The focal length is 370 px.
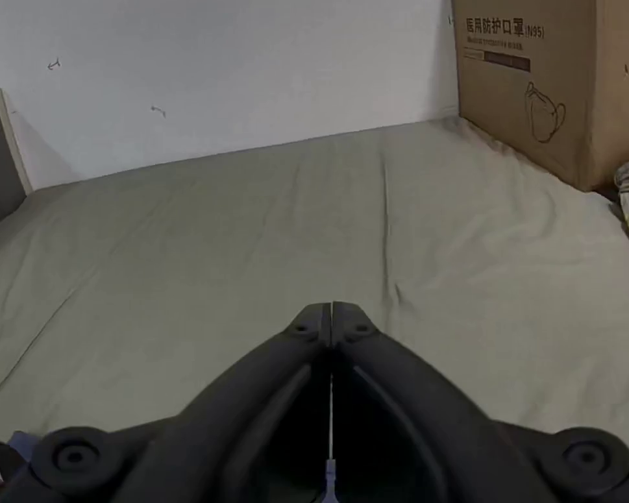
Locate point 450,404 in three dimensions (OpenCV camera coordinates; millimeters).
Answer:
(27, 32, 70)

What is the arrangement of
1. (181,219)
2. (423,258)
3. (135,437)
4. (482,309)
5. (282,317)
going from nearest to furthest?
(135,437) → (482,309) → (282,317) → (423,258) → (181,219)

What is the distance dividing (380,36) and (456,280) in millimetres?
794

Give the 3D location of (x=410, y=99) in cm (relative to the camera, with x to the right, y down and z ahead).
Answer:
(29.3, -45.1, 102.0)

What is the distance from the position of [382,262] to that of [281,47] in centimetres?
72.6

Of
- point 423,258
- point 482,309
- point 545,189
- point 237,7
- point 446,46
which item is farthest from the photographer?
point 446,46

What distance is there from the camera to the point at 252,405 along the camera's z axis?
0.240 feet

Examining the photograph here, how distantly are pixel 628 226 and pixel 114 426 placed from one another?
72.1 cm

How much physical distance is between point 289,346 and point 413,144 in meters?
0.873

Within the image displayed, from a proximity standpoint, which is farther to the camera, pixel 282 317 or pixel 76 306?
pixel 76 306

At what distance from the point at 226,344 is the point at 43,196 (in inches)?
38.00

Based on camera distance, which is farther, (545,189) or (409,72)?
(409,72)

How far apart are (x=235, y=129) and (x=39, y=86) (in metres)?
0.682

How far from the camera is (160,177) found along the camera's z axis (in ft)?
3.098

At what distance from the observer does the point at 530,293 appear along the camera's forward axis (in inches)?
15.74

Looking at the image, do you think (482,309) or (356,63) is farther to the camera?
(356,63)

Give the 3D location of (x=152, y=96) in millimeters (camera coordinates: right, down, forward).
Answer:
(-488, -431, 952)

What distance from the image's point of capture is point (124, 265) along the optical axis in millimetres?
589

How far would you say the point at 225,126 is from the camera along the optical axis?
3.350 ft

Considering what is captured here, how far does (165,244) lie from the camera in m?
0.637

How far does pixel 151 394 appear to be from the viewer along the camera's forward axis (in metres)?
0.368

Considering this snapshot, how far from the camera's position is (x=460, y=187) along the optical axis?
0.646m

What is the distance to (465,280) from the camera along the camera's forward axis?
1.465 ft
